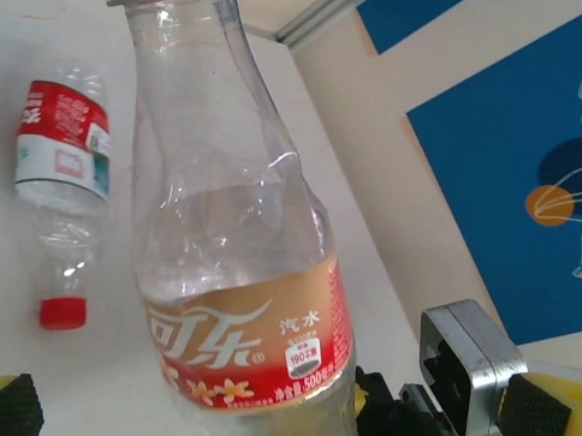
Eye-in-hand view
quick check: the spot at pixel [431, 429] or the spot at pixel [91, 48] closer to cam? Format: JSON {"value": "spot at pixel [431, 429]"}
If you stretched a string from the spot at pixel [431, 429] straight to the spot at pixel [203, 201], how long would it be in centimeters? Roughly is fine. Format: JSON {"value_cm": 17}
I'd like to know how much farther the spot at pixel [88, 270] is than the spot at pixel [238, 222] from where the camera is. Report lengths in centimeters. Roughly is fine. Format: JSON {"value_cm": 26}
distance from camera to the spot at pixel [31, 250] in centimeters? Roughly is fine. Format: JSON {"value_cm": 35}
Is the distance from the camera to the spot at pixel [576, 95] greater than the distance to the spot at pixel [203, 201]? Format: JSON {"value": true}
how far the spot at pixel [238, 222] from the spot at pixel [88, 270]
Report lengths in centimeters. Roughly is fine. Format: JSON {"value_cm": 30}
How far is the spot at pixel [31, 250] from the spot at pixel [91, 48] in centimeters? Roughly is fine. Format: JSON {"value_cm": 24}
